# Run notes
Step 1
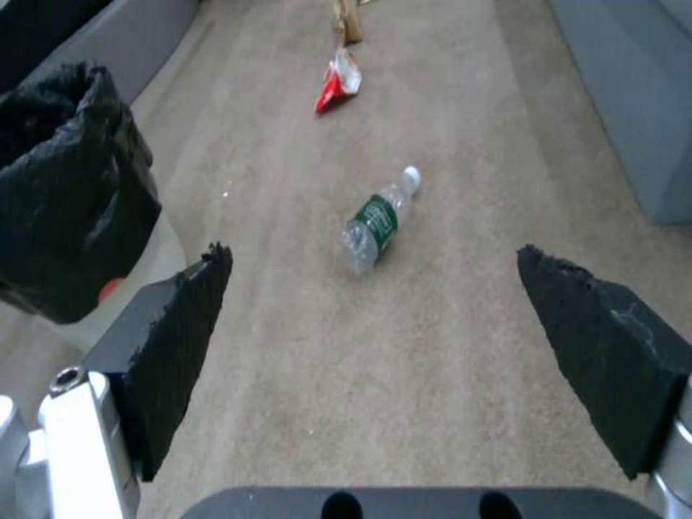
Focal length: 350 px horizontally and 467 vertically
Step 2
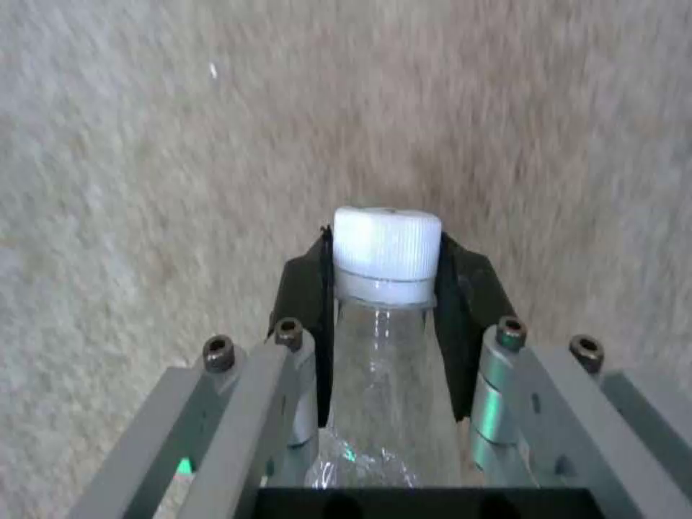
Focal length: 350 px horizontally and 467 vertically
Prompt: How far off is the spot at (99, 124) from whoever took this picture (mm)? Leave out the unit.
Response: 152

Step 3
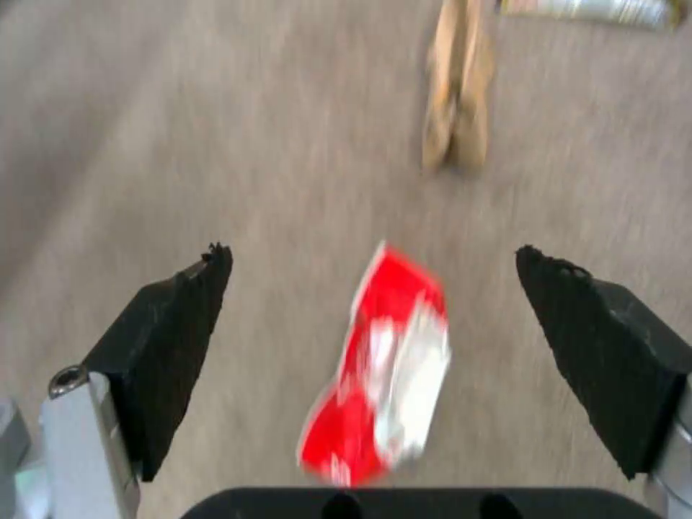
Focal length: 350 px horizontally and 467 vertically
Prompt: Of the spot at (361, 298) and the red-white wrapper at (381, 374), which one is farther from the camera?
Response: spot at (361, 298)

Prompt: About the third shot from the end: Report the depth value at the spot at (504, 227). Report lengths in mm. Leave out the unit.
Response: 536

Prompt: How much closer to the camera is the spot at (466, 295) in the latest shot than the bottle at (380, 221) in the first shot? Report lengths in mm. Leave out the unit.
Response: 185

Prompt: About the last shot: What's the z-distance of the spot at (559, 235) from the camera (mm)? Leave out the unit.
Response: 348

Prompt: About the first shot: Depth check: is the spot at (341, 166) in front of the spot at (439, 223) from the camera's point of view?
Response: No.

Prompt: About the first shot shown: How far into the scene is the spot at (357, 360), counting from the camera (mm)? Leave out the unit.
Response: 479

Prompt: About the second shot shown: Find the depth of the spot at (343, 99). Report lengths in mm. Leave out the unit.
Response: 130

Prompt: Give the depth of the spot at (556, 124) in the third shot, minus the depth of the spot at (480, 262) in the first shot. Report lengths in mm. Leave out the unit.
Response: -125

